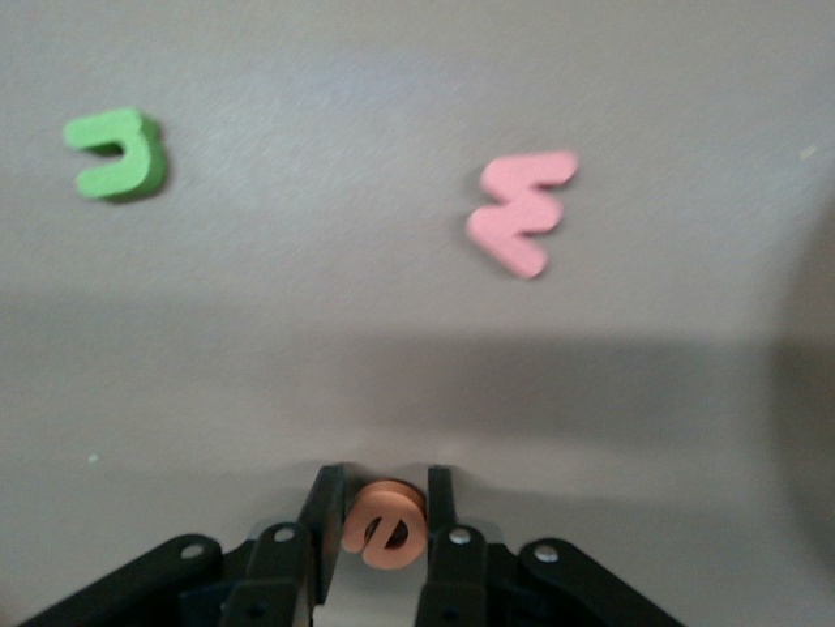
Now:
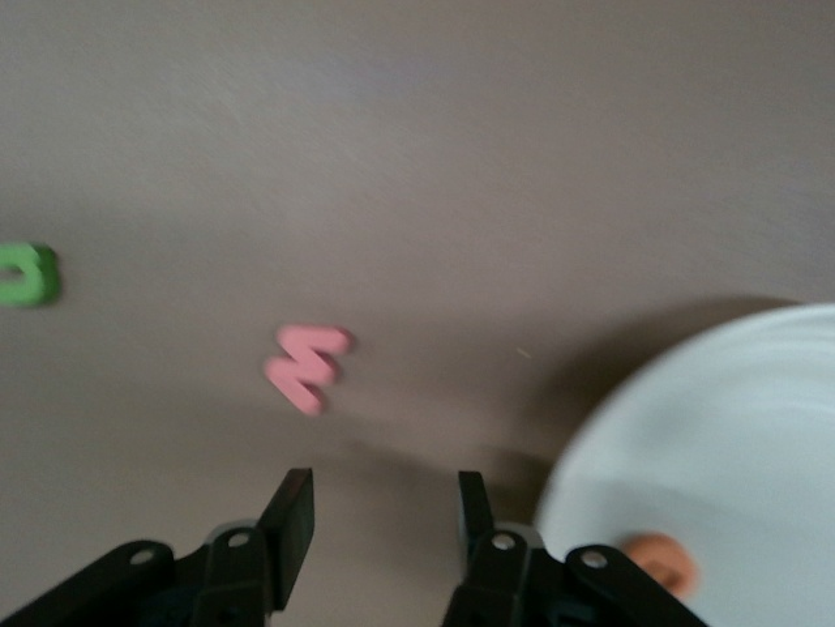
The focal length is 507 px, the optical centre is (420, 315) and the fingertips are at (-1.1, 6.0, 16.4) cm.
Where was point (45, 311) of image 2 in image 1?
[148, 203]
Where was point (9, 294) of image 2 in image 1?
[110, 181]
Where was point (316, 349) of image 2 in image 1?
[540, 184]
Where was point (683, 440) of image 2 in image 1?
out of view
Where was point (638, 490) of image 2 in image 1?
out of view
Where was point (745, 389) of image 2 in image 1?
out of view
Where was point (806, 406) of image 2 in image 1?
out of view
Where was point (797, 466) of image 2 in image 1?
out of view
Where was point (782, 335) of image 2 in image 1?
out of view
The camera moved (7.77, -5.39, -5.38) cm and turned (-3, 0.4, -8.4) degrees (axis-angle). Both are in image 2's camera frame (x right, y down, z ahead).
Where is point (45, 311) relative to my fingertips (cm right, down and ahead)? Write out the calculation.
Match in image 1: (148, 203)
Lens distortion: small
Corrected for the turn = (148, 203) rotated by (3, -0.4, 8.4) degrees = (161, 135)
Parallax in y = 135 - 311 = -176 px
Pixels from centre = 135 - 315 = -180 px
Depth = (focal length * move down - pixels from centre * move ahead) / parallax = (507 * (-5.39) - (-180) * (-5.38)) / (-176) = (-2732.73 - 968.4) / (-176) = -3701.13 / (-176) = 21.0 cm
Right of the camera: about -15.8 cm
Down from the camera: about -0.2 cm
Offset = (right, down, depth) - fingertips = (-15.8, -0.2, 21.0) - (-1.1, 6.0, 16.4) = (-14.7, -6.2, 4.6) cm
If I closed now, would that point be between the fingertips? no
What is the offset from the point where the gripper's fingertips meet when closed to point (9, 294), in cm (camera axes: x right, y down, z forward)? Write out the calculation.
Match in image 1: (110, 181)
Lens distortion: small
Corrected for the turn = (110, 181) rotated by (3, -0.4, 8.4) degrees = (125, 106)
Parallax in y = 106 - 294 = -188 px
Pixels from centre = 106 - 315 = -209 px
Depth = (focal length * move down - pixels from centre * move ahead) / parallax = (507 * (-5.39) - (-209) * (-5.38)) / (-188) = (-2732.73 - 1124.42) / (-188) = -3857.15 / (-188) = 20.5 cm
Right of the camera: about -16.9 cm
Down from the camera: about -0.9 cm
Offset = (right, down, depth) - fingertips = (-16.9, -0.9, 20.5) - (-1.1, 6.0, 16.4) = (-15.8, -6.9, 4.1) cm
If I closed now, would that point be between the fingertips? no
